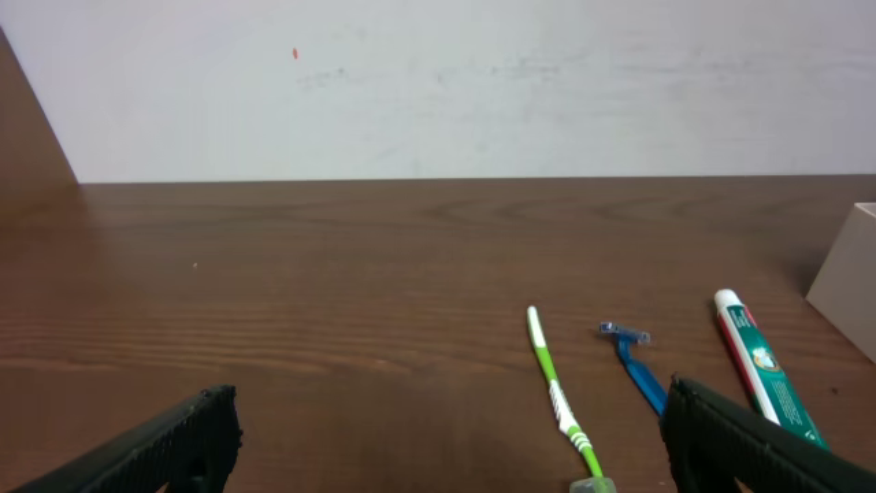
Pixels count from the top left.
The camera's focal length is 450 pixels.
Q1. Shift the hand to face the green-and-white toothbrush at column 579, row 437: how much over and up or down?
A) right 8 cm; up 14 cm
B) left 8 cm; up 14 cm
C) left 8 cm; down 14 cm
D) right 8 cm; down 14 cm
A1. D) right 8 cm; down 14 cm

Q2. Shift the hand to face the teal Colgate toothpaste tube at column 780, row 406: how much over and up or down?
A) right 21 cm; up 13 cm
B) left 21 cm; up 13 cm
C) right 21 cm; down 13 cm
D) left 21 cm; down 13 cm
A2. C) right 21 cm; down 13 cm

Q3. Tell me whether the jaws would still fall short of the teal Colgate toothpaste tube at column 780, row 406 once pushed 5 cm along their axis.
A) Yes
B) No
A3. A) Yes

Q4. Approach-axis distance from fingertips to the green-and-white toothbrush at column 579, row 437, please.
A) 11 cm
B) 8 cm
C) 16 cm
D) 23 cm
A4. A) 11 cm

